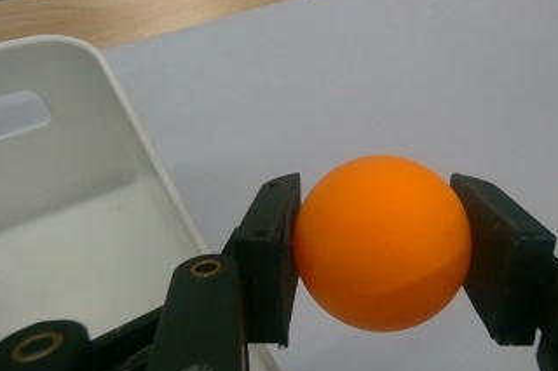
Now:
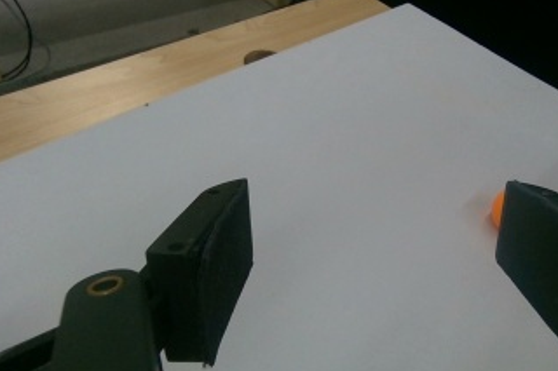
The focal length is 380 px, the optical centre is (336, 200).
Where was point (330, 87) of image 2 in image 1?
[477, 8]
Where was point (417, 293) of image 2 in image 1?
[555, 213]
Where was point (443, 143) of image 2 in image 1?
out of view
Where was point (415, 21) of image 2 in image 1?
out of view
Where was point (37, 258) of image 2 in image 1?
[225, 116]
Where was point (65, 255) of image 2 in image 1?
[248, 118]
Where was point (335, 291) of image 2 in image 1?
hidden
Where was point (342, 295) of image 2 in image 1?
hidden
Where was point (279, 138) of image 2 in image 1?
[430, 49]
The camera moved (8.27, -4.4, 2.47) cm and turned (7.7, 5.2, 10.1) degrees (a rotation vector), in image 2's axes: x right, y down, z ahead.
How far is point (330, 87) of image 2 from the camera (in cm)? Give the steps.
Match in image 1: (477, 8)
Lens distortion: small
Without the rotation = (477, 8) rotated by (-7.7, -5.2, -10.1) degrees = (404, 55)
Shift in x = 404 - 330 = 74 px
Pixels from centre = 404 - 336 = 68 px
Depth = (focal length × move right - pixels from centre × move ahead) / shift = (380 × 8.27 - 68 × 2.47) / 74 = (3142.6 - 167.96) / 74 = 2974.64 / 74 = 40.2 cm
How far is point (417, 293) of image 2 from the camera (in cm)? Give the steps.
Match in image 1: (555, 213)
Lens distortion: small
Without the rotation = (555, 213) rotated by (-7.7, -5.2, -10.1) degrees = (516, 228)
Shift in x = 516 - 417 = 99 px
Pixels from centre = 516 - 336 = 180 px
Depth = (focal length × move right - pixels from centre × move ahead) / shift = (380 × 8.27 - 180 × 2.47) / 99 = (3142.6 - 444.6) / 99 = 2698 / 99 = 27.3 cm
